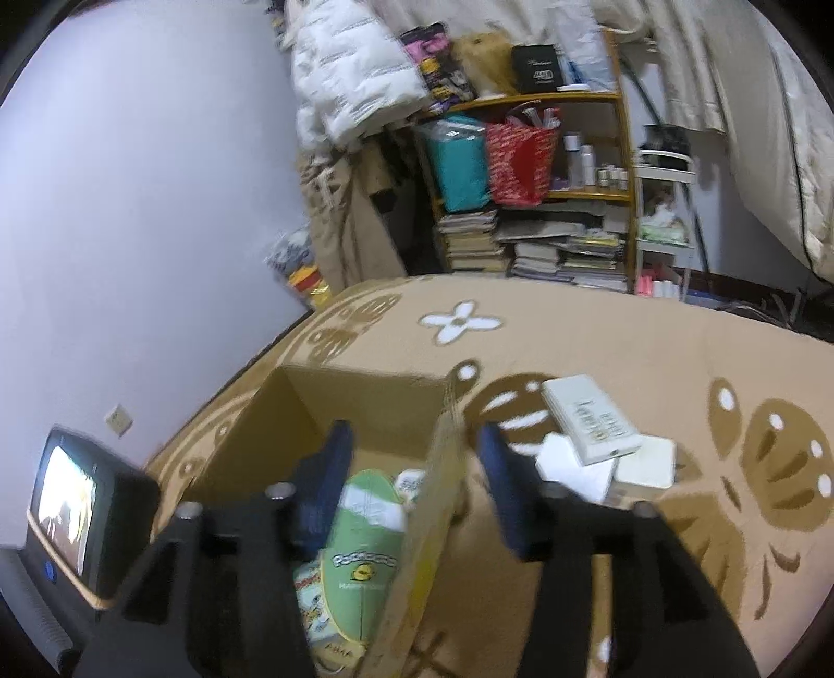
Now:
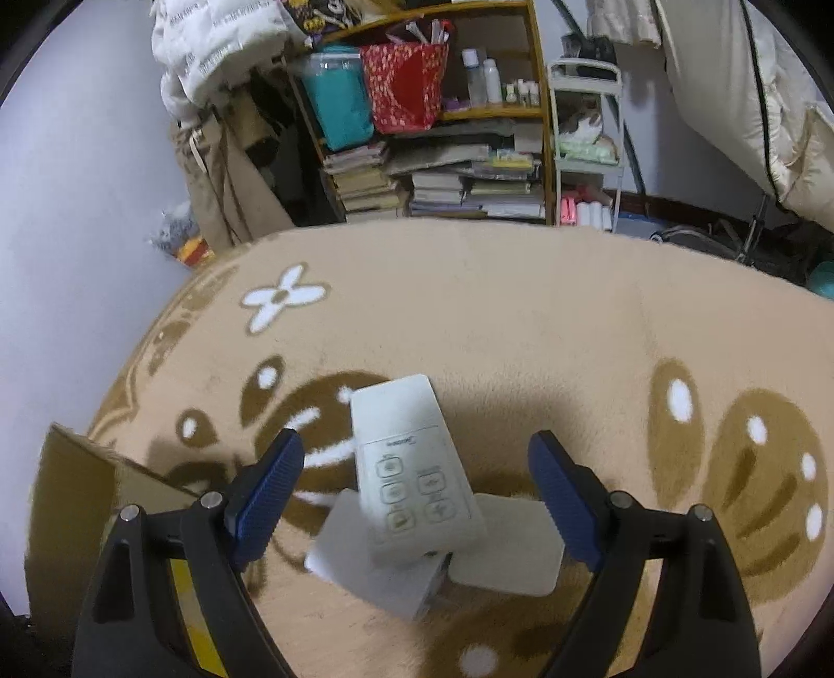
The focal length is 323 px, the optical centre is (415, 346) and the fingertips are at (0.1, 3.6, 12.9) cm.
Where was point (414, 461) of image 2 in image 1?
[597, 410]
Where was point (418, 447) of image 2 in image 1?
[597, 405]
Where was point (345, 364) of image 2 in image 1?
[529, 368]
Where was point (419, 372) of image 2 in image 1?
[582, 373]
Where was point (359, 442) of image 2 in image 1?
[557, 405]
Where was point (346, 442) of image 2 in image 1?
[540, 411]
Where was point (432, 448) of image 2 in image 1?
[605, 405]
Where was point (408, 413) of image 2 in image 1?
[586, 390]
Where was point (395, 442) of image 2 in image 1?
[583, 403]
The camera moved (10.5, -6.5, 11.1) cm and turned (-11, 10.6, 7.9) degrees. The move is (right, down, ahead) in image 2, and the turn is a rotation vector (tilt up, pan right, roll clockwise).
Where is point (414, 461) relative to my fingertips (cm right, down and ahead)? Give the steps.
Match in image 1: (597, 410)
Lens distortion: large, but it mostly cancels out here
With the camera's turn undone = (597, 410) rotated by (11, -10.6, -7.9) degrees = (526, 325)
Disparity in y = 325 - 461 = -136 px
Pixels from centre = 325 - 346 = -21 px
Depth = (focal length · move down - pixels from centre · move ahead) / disparity = (323 · (-6.5) - (-21) · 11.1) / (-136) = (-2099.5 - (-233.1)) / (-136) = -1866.4 / (-136) = 13.7 cm
Right of the camera ≈ 0.0 cm
Down from the camera ≈ 5.1 cm
From the fingertips = (right, down, depth) - fingertips = (0.0, 5.1, 13.7) - (0.1, 3.6, 12.9) = (-0.1, 1.5, 0.8) cm
Would the fingertips close on that exact spot? maybe
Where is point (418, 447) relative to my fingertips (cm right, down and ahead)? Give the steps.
Match in image 1: (597, 405)
Lens distortion: large, but it mostly cancels out here
With the camera's turn undone = (597, 405) rotated by (11, -10.6, -7.9) degrees = (525, 321)
Disparity in y = 321 - 447 = -126 px
Pixels from centre = 321 - 346 = -25 px
Depth = (focal length · move down - pixels from centre · move ahead) / disparity = (323 · (-6.5) - (-25) · 11.1) / (-126) = (-2099.5 - (-277.5)) / (-126) = -1822 / (-126) = 14.5 cm
Right of the camera ≈ 0.2 cm
Down from the camera ≈ 4.7 cm
From the fingertips = (right, down, depth) - fingertips = (0.2, 4.7, 14.5) - (0.1, 3.6, 12.9) = (0.1, 1.1, 1.6) cm
Would the fingertips close on that exact spot? maybe
